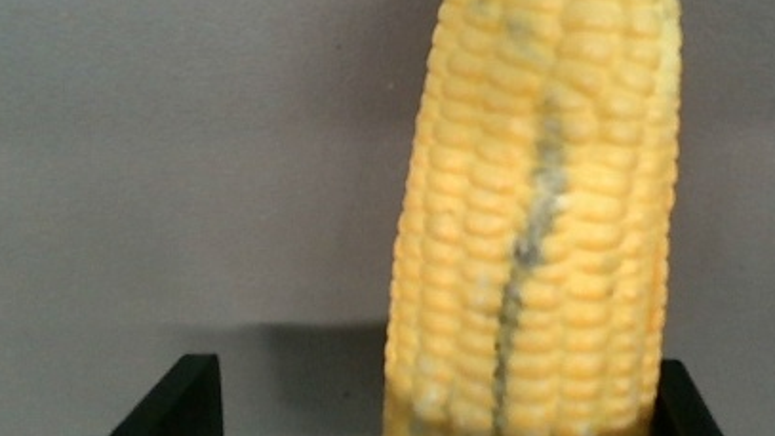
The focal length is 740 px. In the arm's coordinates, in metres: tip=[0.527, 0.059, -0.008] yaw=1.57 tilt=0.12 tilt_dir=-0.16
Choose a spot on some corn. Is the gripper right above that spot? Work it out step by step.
Corn: at (532, 244)
Going straight down, the gripper lands at: (439, 377)
Error right in the picture: about 0.018 m
Error up in the picture: about 0.051 m
Picture right, in the arm's axes = (cos(yaw), sin(yaw)) = (cos(1.57), sin(1.57)) = (0.001, 1.000)
Picture up, in the arm's axes = (-sin(yaw), cos(yaw)) = (-1.000, 0.001)
Move = error right * picture right + error up * picture up = 0.018 * (0.001, 1.000) + 0.051 * (-1.000, 0.001) = (-0.051, 0.018) m
Target = tip + move = (0.527, 0.059) + (-0.051, 0.018) = (0.476, 0.077) m
Length of the move = sqrt((-0.051)^2 + 0.018^2) = 0.054 m
Lined up (within 0.02 m)? 0.054 >= 0.02, so no
